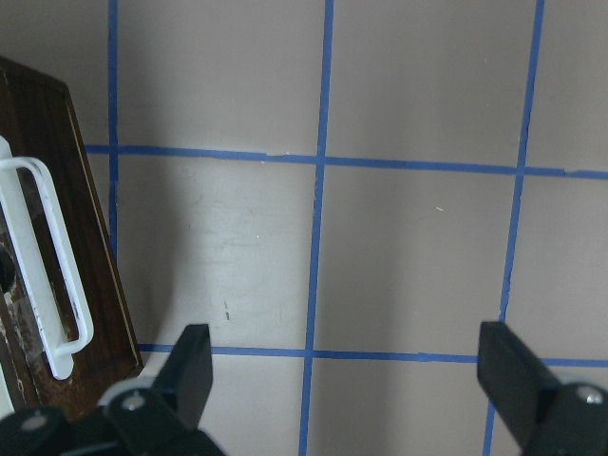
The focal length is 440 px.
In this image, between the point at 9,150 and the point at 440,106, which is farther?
the point at 440,106

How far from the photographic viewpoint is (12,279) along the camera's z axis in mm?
339

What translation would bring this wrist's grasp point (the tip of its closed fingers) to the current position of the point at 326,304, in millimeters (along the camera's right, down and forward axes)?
(6, 56, 380)

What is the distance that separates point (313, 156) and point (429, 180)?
141mm

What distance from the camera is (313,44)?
496 mm

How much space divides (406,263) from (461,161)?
0.14 meters

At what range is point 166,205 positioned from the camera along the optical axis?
0.52 meters

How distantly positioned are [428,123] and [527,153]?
4.89 inches

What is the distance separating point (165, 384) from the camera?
0.11 m

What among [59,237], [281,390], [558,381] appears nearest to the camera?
[558,381]

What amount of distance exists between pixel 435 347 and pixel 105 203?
0.43 m

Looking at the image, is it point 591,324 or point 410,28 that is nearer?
point 410,28

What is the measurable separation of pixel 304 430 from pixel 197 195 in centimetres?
32.3

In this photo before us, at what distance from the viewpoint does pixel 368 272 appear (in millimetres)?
536

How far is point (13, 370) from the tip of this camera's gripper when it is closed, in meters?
0.28

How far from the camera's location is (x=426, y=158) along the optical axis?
0.52m

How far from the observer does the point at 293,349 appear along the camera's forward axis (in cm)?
54.6

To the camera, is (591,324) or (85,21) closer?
(85,21)

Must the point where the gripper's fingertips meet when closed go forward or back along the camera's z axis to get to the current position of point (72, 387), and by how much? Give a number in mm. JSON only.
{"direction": "forward", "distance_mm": 225}

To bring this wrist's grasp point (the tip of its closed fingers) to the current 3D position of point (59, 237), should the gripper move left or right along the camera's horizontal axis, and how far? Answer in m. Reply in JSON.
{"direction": "left", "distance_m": 0.215}

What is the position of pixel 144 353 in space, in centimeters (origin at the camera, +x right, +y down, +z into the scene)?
(-20.2, 15.4, 53.7)

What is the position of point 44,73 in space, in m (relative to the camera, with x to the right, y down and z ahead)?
(-0.295, -0.168, 0.488)

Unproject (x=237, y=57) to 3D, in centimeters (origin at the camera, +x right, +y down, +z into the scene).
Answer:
(-8.2, -18.8, 49.5)

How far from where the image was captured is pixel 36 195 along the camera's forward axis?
392 millimetres

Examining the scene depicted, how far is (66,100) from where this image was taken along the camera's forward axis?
48.3cm

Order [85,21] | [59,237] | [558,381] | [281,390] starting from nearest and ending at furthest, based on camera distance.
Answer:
[558,381], [59,237], [85,21], [281,390]

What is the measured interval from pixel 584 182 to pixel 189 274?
48.4 cm
